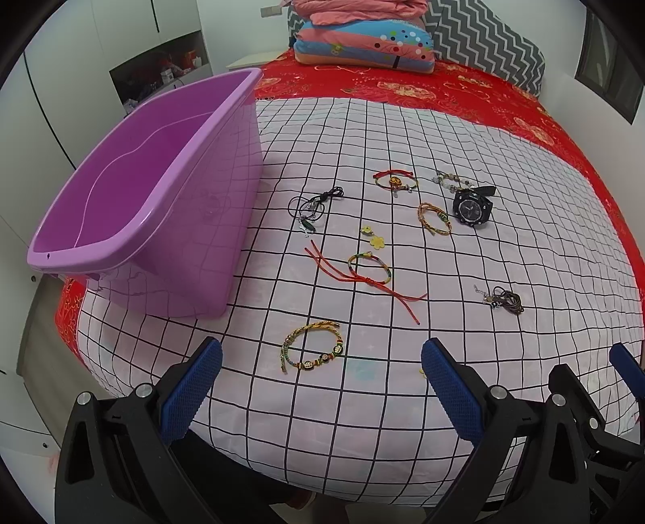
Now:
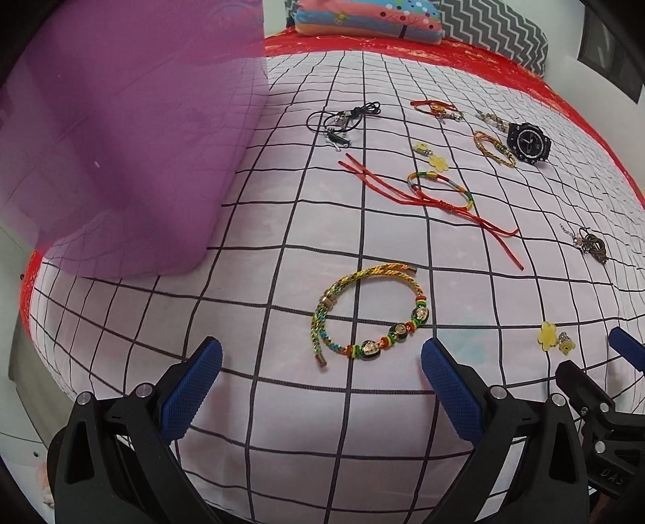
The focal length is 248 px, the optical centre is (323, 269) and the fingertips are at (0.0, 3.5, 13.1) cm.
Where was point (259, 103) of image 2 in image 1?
[255, 175]
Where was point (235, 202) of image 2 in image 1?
[241, 275]
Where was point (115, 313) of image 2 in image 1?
[168, 338]
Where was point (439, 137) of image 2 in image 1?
[387, 214]
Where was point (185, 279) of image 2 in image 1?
[214, 322]
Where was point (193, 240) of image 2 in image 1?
[217, 299]
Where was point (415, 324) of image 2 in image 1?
[333, 354]
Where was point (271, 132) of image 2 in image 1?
[263, 213]
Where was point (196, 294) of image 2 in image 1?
[222, 331]
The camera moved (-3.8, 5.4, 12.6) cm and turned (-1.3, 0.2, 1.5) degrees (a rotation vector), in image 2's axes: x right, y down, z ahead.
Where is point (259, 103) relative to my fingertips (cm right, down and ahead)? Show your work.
Same point in image 1: (255, 175)
Lens distortion: too large to triangulate
Estimated depth ≈ 23.6 cm
Right of the camera ≈ -7.5 cm
Down from the camera ≈ -19.5 cm
From the fingertips = (right, down, depth) − fingertips = (-7.5, -19.5, 23.6) − (0.0, 3.5, 13.1) = (-7.5, -23.0, 10.5) cm
Between the fingers? no
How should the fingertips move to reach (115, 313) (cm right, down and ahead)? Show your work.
Same point in image 1: (168, 338)
Lens distortion: too large to triangulate
Estimated depth ≈ 13.6 cm
Right of the camera ≈ -15.7 cm
Down from the camera ≈ 3.3 cm
From the fingertips = (right, down, depth) − fingertips = (-15.7, 3.3, 13.6) − (0.0, 3.5, 13.1) = (-15.7, -0.2, 0.5) cm
Between the fingers? no
